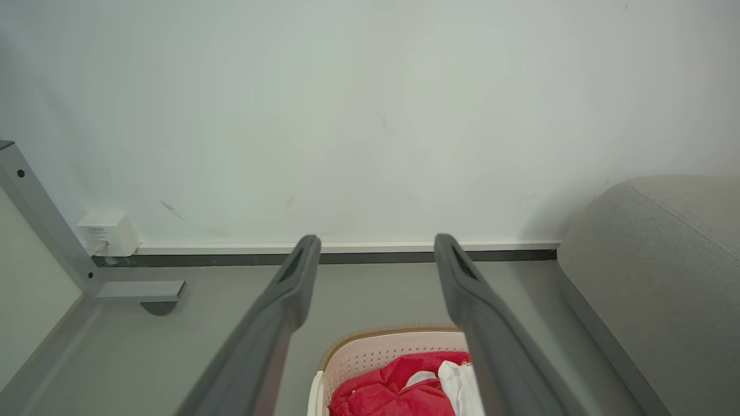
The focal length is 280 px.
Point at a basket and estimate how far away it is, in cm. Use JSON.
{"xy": [363, 353], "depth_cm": 44.7}
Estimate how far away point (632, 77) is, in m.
0.528
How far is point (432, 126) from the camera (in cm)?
56.1
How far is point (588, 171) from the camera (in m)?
0.651
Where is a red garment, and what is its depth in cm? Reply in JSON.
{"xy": [371, 394], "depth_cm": 40.5}
